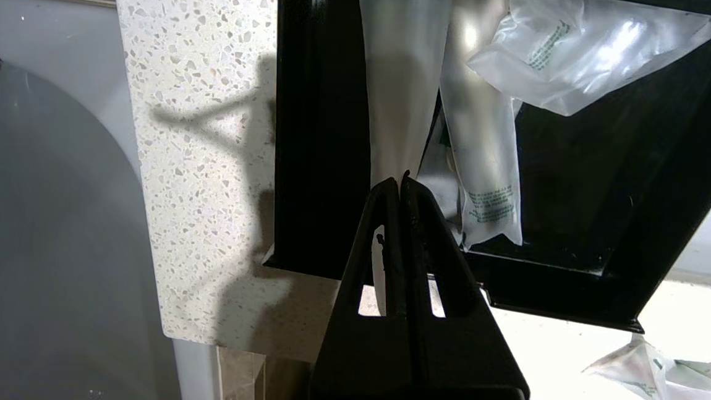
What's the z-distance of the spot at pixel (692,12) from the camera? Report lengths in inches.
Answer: Roughly 5.3 inches.
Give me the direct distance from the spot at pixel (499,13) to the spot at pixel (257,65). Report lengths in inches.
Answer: My estimate is 5.1 inches.
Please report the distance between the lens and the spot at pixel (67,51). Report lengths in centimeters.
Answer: 47.4 centimeters.
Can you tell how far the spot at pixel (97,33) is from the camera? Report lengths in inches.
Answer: I'd estimate 18.1 inches.
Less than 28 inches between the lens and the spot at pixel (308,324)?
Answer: Yes
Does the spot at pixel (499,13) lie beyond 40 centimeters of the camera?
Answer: No
